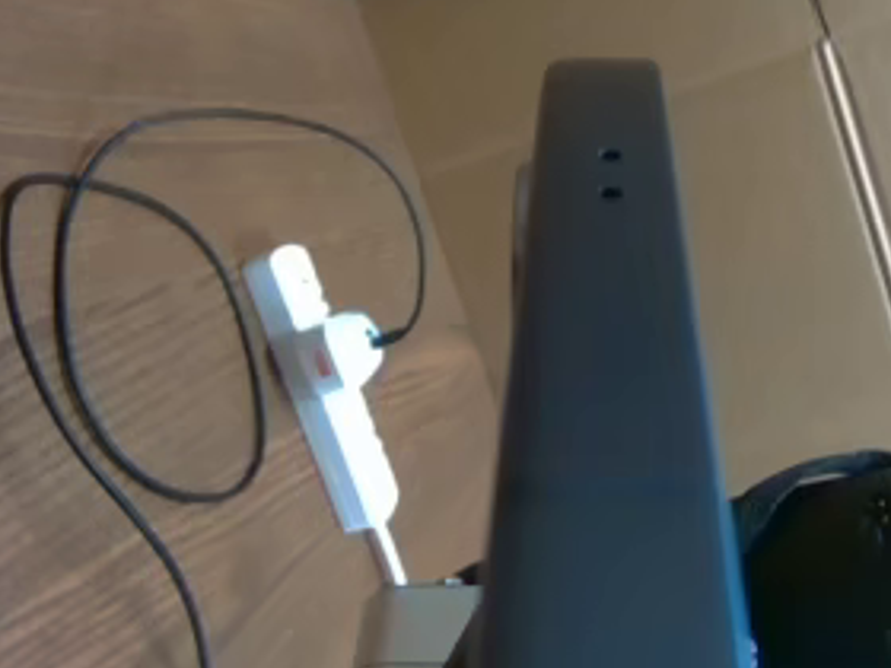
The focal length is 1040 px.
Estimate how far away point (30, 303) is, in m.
0.508
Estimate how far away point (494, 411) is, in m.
1.110
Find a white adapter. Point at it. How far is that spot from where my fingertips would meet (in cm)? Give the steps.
Where the fingertips would meet: pixel (590, 654), depth ~ 9.5 cm
White adapter: pixel (326, 351), depth ~ 69.4 cm
Ahead = object depth - fingertip depth = 69.4 - 9.5 = 59.9 cm
Right of the fingertips ~ -18.3 cm
Down from the fingertips ~ 0.8 cm
Total distance = sqrt(ahead**2 + right**2 + down**2) = sqrt(59.9**2 + (-18.3)**2 + 0.8**2) = 62.6 cm
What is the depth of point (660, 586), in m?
0.068
